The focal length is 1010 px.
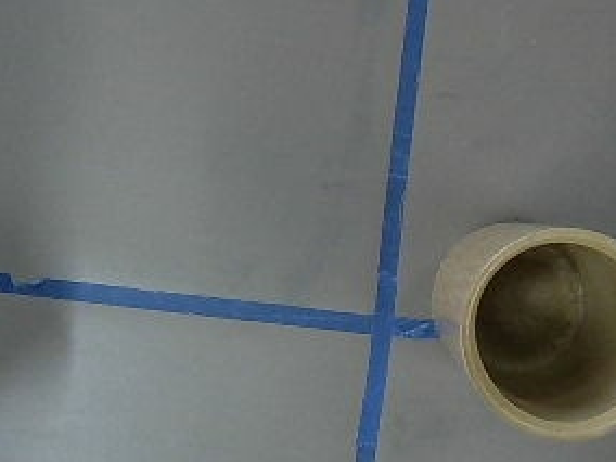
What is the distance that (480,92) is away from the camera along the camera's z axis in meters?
0.504

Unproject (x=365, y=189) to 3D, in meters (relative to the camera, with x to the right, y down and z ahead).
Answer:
(0.029, -0.021, 0.508)

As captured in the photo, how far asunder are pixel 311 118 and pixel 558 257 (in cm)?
14.0

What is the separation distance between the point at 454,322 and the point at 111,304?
0.623 feet

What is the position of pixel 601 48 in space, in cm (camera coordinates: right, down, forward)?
(14.7, -9.1, 50.1)

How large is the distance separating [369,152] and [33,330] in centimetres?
19.3

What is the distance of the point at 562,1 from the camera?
0.501 meters

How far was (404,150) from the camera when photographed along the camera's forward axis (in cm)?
50.7

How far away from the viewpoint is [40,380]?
51.8 centimetres

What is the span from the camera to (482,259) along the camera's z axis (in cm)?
39.5

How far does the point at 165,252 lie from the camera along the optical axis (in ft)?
1.685

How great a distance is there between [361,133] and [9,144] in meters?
0.177

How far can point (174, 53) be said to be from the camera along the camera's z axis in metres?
0.510

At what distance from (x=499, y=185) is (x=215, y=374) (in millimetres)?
173

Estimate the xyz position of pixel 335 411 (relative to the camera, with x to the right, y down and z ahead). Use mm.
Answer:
(14, 92, 512)

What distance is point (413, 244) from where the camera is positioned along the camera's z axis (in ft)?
1.667

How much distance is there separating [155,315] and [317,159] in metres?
0.114

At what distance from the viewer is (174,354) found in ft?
1.689
